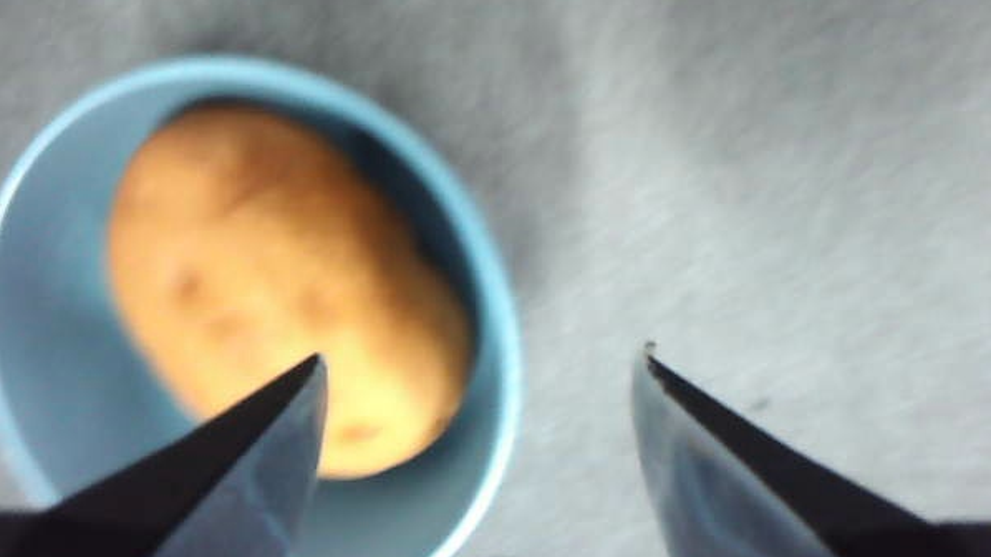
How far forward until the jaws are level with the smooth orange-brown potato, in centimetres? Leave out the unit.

2.1

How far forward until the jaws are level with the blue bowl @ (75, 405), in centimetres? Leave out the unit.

3.8

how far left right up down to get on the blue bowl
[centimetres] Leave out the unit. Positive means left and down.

9.9, 3.3

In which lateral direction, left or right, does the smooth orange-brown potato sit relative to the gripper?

left

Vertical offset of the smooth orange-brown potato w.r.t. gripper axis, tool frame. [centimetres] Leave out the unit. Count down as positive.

-1.3

